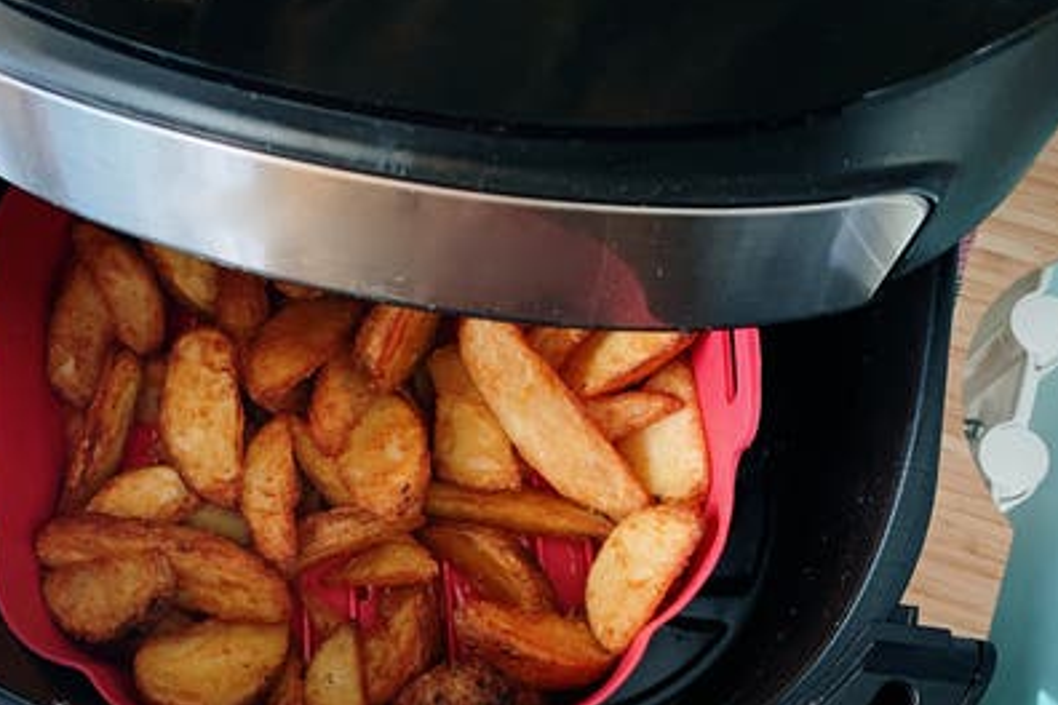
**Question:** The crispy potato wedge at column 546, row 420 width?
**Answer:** 0.8 inches

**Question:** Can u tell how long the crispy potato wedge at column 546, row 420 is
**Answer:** 2.6 inches

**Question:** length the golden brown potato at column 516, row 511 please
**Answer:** 2.0 inches

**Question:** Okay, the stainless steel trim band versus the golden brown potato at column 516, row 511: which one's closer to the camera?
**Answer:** The stainless steel trim band

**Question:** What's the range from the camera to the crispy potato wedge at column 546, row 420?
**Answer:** 17.1 inches

